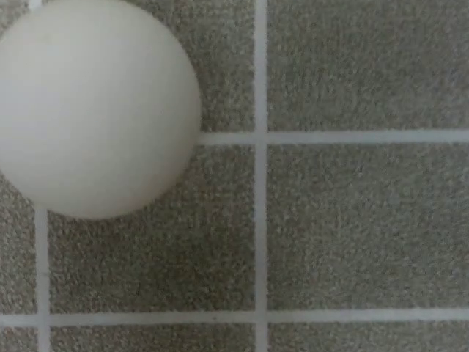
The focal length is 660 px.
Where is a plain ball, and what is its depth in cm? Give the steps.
Location: (89, 106)
Opposite edges: (10, 27), (170, 187)
Apparent span = √((170 − 10)² + (187 − 27)²) = 226 px
Actual span ≈ 3.9 cm
Depth = focal length × actual span / apparent span = 660 × 3.9 / 226 = 11.4 cm
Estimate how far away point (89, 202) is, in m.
0.116
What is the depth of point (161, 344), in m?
0.144
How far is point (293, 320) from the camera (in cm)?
14.5
